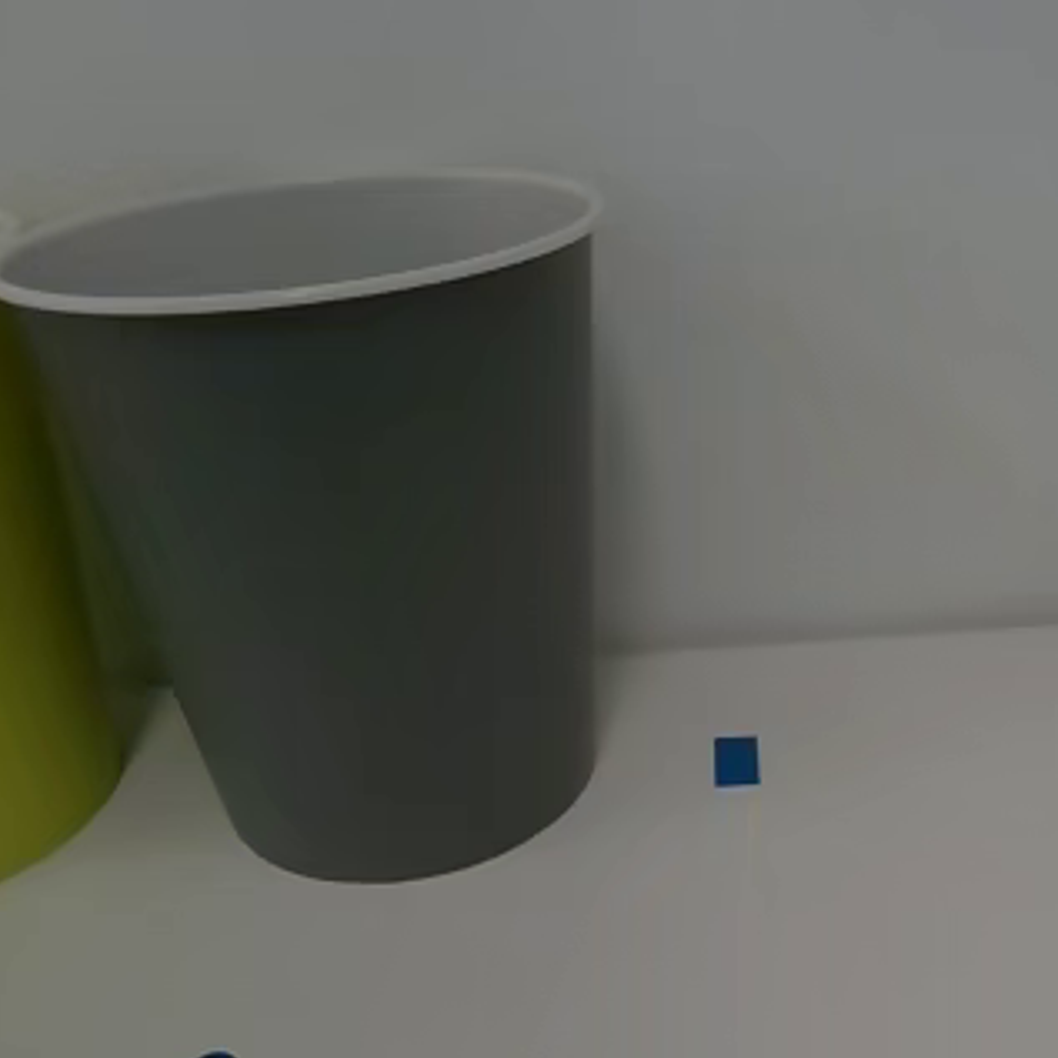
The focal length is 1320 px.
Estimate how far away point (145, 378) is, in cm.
41.0
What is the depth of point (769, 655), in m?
0.652
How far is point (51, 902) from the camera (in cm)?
53.5
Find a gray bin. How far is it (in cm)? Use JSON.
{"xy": [352, 492], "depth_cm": 42.7}
